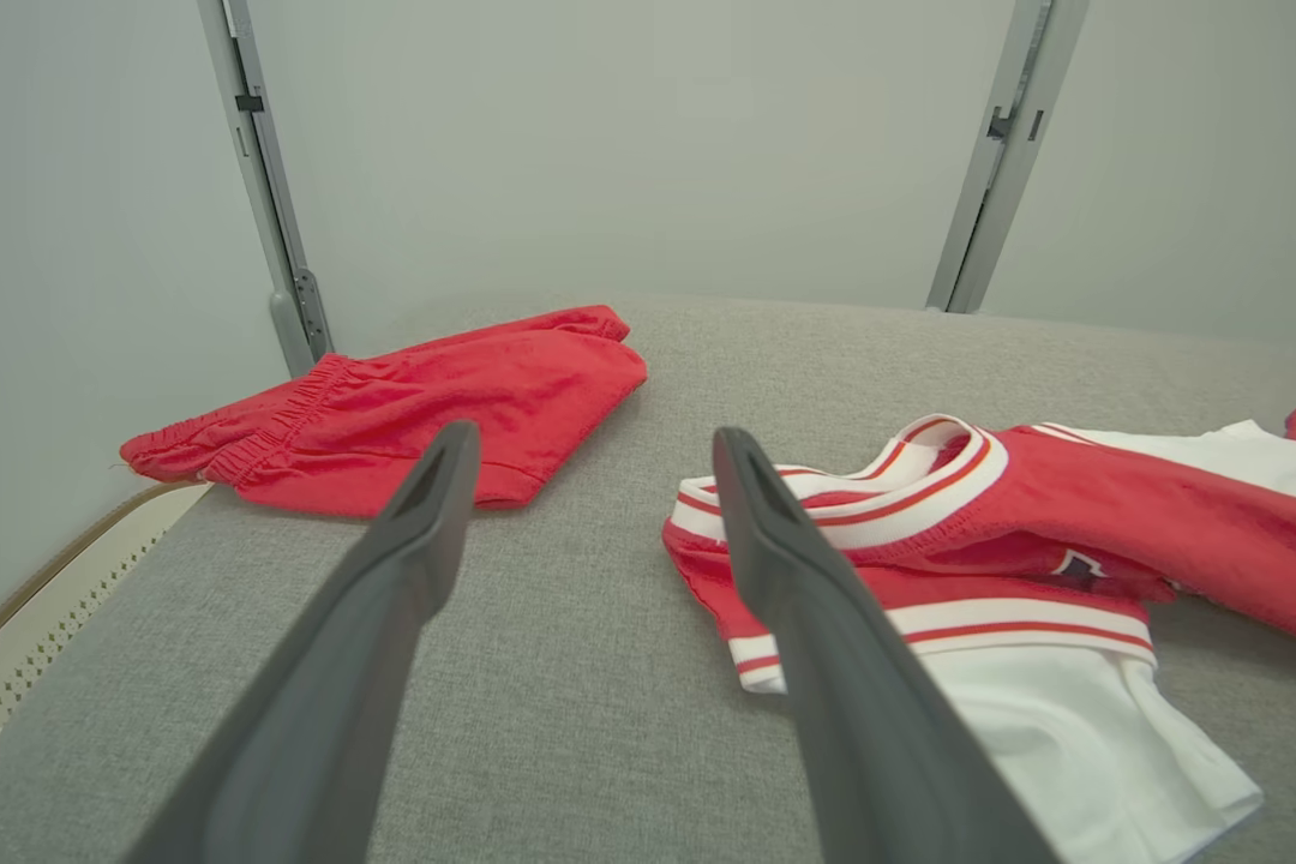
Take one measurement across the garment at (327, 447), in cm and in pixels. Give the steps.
Physical size ~ 27.3 cm
Endpoints: (157, 479), (630, 392)
Size in the image = sqrt((630 - 157)**2 + (479 - 392)**2) = 481 px
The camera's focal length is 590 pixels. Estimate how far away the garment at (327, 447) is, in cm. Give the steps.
Distance from the camera = focal length * physical size / size in the image = 590 * 27.3 / 481 = 33.5 cm
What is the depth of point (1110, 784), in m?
0.174
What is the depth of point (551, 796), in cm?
18.8
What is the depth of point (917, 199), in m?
0.766
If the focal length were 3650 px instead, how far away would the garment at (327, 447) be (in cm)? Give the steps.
Distance from the camera = focal length * physical size / size in the image = 3650 * 27.3 / 481 = 207.2 cm
